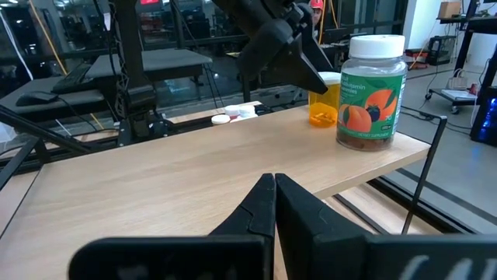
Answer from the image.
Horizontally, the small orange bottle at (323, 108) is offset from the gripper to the right.
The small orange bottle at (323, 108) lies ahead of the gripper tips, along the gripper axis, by 23 cm.
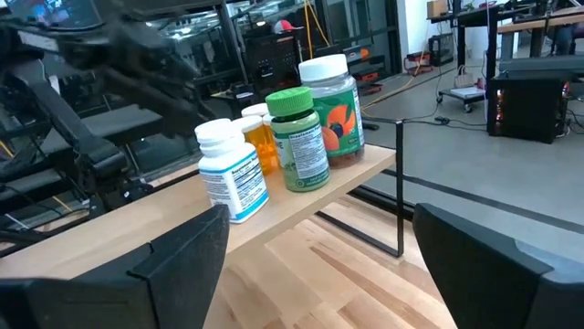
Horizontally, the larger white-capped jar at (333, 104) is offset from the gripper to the right.
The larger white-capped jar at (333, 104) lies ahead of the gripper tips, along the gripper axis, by 21 cm.
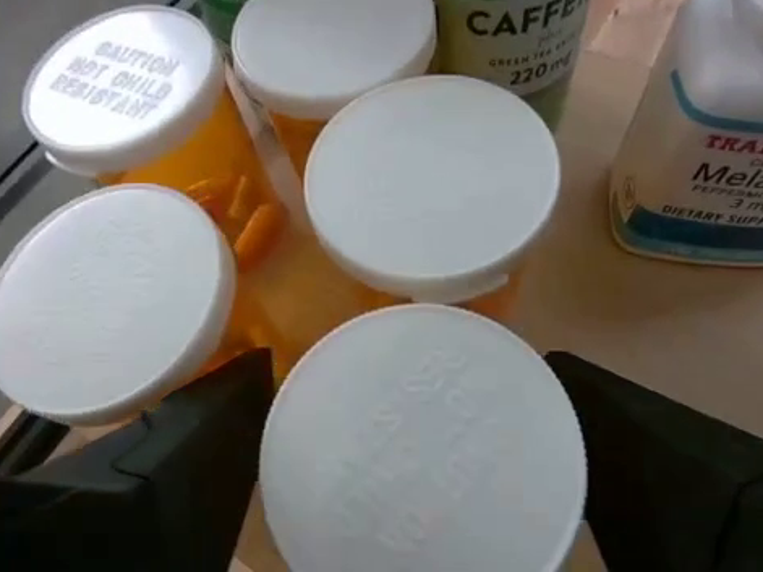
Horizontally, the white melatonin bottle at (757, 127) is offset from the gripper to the right.
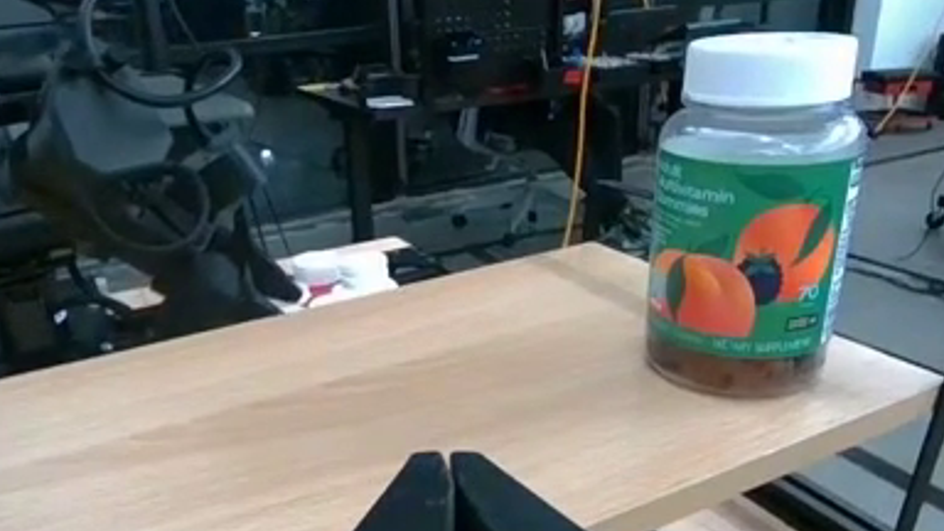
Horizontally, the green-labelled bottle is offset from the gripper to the right.
